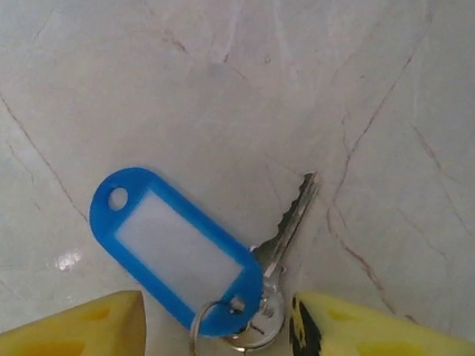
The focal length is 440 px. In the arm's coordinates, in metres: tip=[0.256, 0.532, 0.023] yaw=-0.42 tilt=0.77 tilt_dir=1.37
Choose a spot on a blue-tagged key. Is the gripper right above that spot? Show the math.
Blue-tagged key: at (174, 248)
Spot straight below the gripper: (222, 313)
Offset right in the image ≈ -0.011 m
Offset up in the image ≈ 0.015 m
Image right, in the arm's axes = (cos(yaw), sin(yaw)) = (cos(-0.42), sin(-0.42)) = (0.913, -0.408)
Image up, in the arm's axes = (-sin(yaw), cos(yaw)) = (0.408, 0.913)
Move = offset right × image right + offset up × image up = -0.011 × (0.913, -0.408) + 0.015 × (0.408, 0.913) = (-0.004, 0.018) m
New position = tip + move = (0.256, 0.532) + (-0.004, 0.018) = (0.252, 0.550) m
Distance to move = √((-0.004)² + 0.018²) = 0.018 m
Lined up (within 0.02 m)? 0.018 < 0.02, so yes
